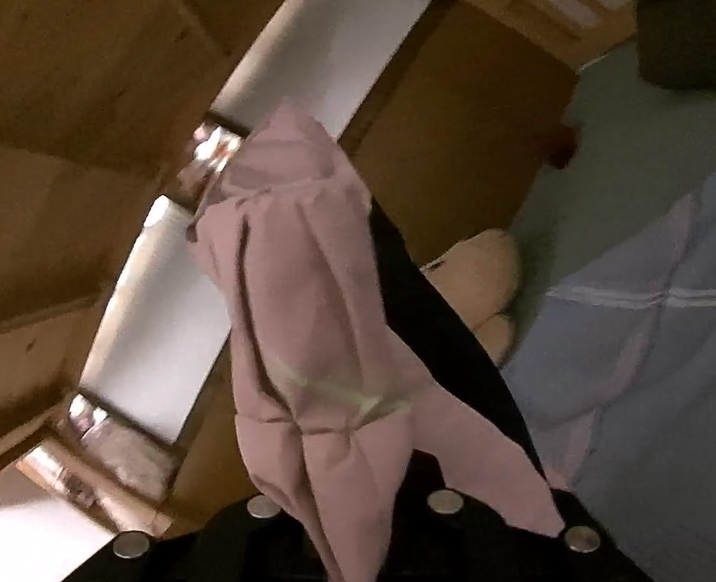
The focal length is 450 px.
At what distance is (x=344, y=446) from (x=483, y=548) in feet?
0.108

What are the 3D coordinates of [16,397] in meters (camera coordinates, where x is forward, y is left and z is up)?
(0.933, 0.931, -0.281)

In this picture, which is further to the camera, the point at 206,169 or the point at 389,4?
the point at 206,169

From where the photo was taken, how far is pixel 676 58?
49.9 centimetres

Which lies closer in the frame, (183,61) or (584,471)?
(584,471)

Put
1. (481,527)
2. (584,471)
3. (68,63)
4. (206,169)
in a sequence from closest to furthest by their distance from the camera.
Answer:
(481,527) → (584,471) → (68,63) → (206,169)

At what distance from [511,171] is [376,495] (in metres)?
1.235

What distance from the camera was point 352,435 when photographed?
0.084 meters

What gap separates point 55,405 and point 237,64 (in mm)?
1150

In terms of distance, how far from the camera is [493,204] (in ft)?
3.887

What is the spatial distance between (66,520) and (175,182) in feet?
7.385

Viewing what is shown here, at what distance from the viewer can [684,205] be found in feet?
1.537

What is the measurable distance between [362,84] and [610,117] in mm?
687

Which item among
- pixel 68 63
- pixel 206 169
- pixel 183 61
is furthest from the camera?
pixel 206 169

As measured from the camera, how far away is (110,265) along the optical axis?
1131 mm

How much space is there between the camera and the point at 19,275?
75.2 cm

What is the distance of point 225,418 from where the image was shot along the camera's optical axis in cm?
125.9

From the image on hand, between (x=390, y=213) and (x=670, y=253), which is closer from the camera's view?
(x=670, y=253)

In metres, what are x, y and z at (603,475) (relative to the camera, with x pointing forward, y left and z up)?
(0.399, -0.265, -0.196)

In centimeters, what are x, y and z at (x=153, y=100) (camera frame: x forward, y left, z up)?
(91.4, 48.3, 45.6)

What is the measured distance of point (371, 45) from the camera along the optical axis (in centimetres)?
117.6

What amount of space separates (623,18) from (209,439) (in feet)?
5.395

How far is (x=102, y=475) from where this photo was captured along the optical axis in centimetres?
120.4
